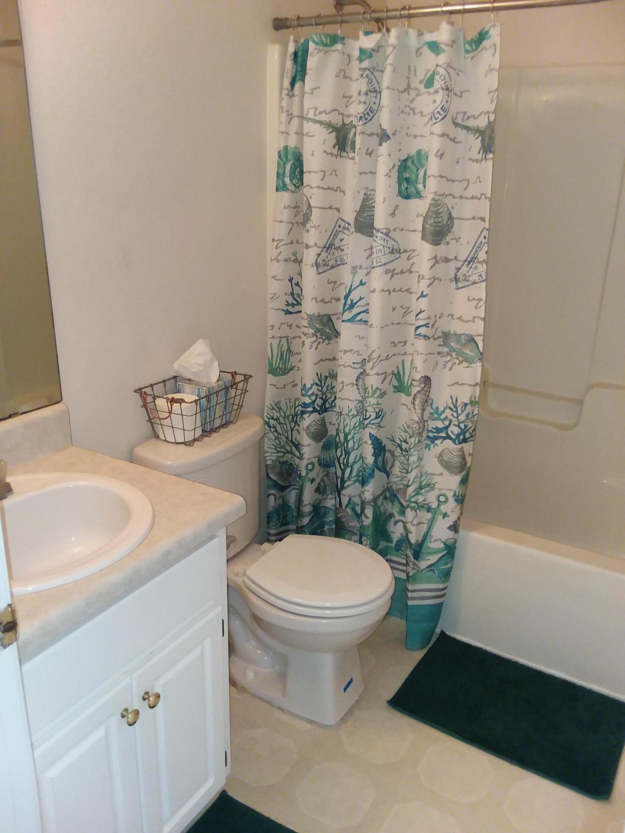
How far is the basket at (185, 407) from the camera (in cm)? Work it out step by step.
Opposite edges: (146, 414), (251, 375)
Physical size: about 32.6 cm
Size in pixels = sqrt((251 - 146)^2 + (414 - 375)^2) = 112 px
Focal length: about 700 px
Distance from the camera = focal length * physical size / size in pixels = 700 * 32.6 / 112 = 203.8 cm
